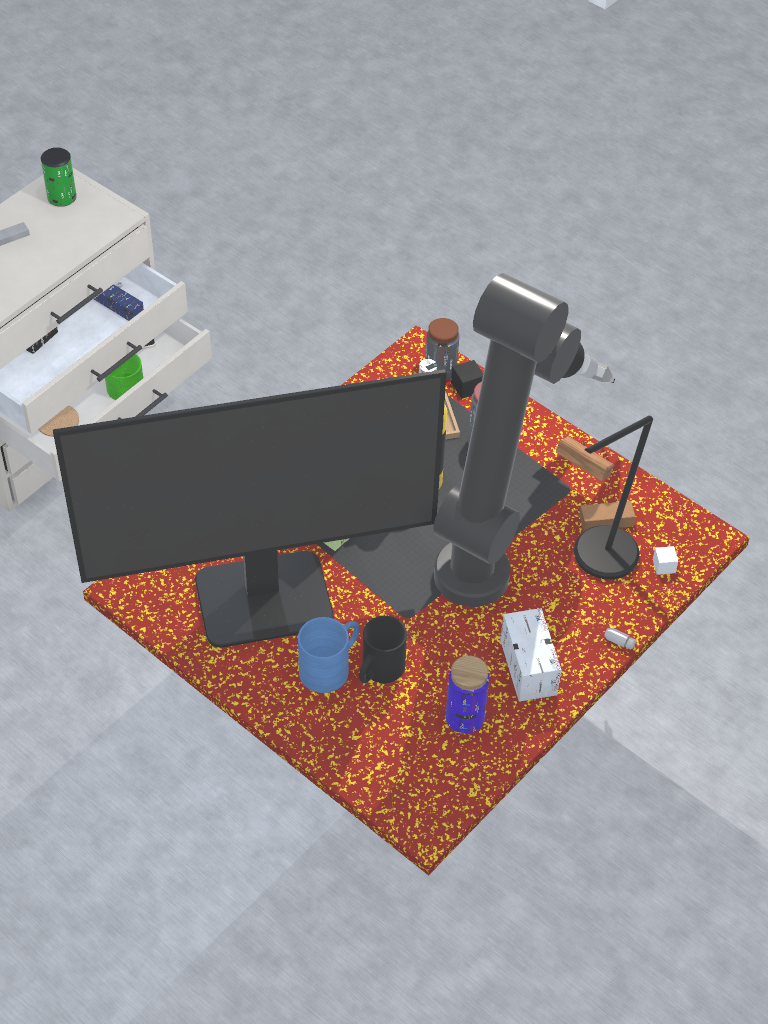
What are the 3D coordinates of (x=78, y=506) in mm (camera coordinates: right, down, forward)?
(-475, -9, 2738)

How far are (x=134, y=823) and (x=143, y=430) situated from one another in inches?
49.56

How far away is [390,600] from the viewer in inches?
119.91

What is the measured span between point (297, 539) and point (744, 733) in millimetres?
1336

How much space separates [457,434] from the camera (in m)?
3.278

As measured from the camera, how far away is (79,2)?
17.726 ft

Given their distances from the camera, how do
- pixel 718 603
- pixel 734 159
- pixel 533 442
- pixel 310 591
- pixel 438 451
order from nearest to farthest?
1. pixel 438 451
2. pixel 310 591
3. pixel 533 442
4. pixel 718 603
5. pixel 734 159

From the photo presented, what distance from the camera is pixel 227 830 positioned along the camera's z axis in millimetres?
3622

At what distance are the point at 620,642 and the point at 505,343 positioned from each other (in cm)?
61.2

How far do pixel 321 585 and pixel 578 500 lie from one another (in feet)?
1.658

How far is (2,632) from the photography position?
12.866ft

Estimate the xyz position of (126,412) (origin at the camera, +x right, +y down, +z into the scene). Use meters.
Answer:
(-0.580, -0.224, 3.967)

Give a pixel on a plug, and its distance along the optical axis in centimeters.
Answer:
(619, 638), 298.1 centimeters

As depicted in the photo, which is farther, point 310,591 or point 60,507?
point 60,507

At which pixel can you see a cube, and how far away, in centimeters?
(466,378), 331.8 centimeters

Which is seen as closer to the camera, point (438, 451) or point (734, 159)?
point (438, 451)

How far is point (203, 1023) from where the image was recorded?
3361mm

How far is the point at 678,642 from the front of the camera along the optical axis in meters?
3.940

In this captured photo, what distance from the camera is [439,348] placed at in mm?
3300
